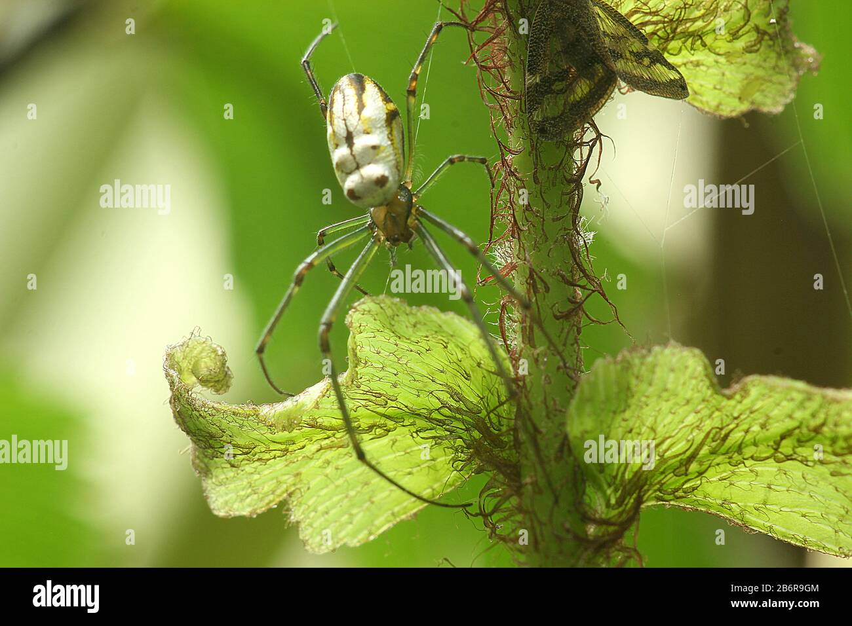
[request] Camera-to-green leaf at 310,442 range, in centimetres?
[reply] 6 centimetres
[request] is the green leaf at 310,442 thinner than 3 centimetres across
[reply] yep
